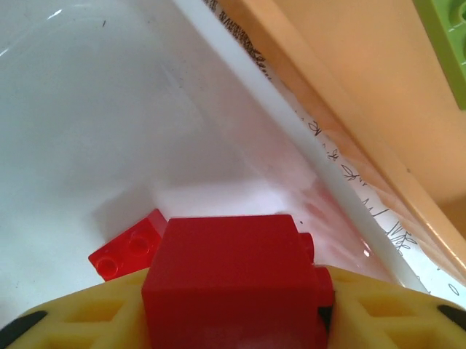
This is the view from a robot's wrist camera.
Where do I need to move, side to side and up and down, to be pointing at the red lego at [233, 269]? Answer in a sentence.
Along its own axes, the gripper should go toward the red lego at [233, 269] by 2 millimeters to the left and 23 millimeters up.

distance from camera to the red lego at [233, 269]? Answer in a sentence.
The distance from the camera to the red lego at [233, 269] comes out to 66 millimeters.

